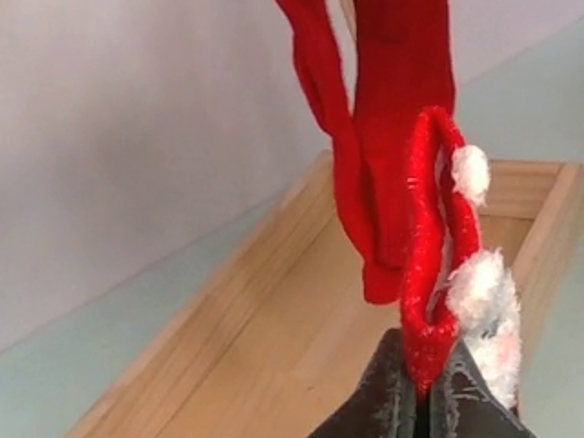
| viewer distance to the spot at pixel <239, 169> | 0.744 meters. |
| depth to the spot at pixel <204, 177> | 0.730 meters. |
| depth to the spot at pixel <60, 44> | 0.631 meters. |
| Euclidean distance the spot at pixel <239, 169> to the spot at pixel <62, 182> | 0.154 meters. |
